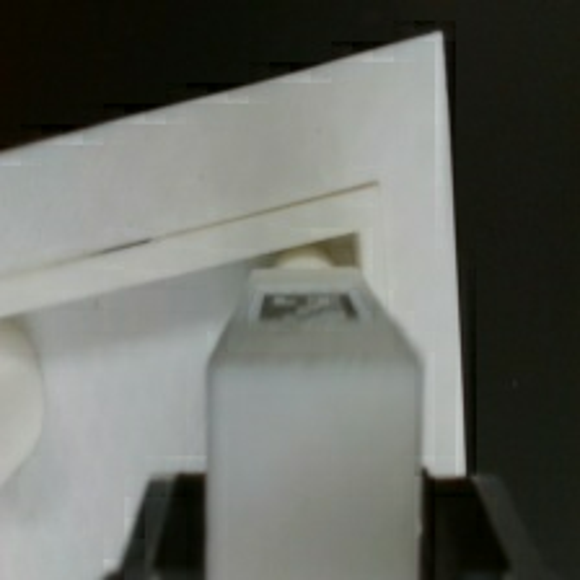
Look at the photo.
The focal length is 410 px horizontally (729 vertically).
> Please determine whether the point at x=154, y=50 is closer to the camera than the point at x=22, y=174.
Nope.
> In three-dimensional space, how far apart are the point at x=22, y=174 and the point at x=480, y=89?
~5.7 inches.
> Compare the depth of the point at x=324, y=472 and the point at x=205, y=125. Which is farther?
The point at x=205, y=125.
> Estimate depth: the point at x=516, y=415.
~6.0 inches.
> Report the depth value at the point at x=490, y=53.
~5.5 inches.
